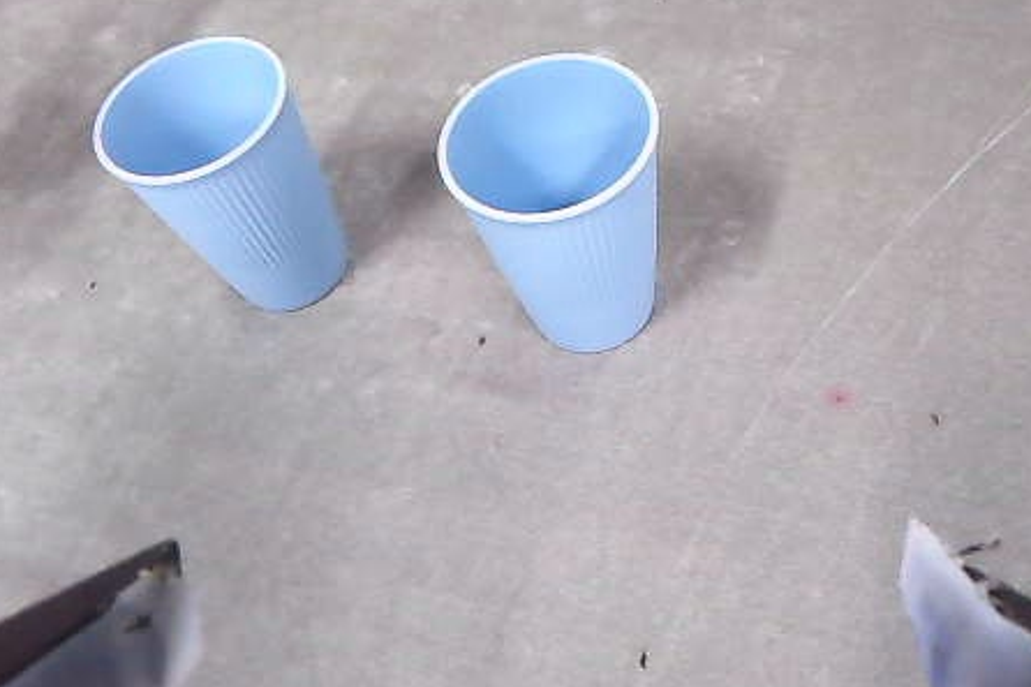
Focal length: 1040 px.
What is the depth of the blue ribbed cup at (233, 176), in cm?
43.8
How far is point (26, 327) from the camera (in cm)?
52.4
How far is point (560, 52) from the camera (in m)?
0.557
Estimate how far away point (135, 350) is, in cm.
50.3
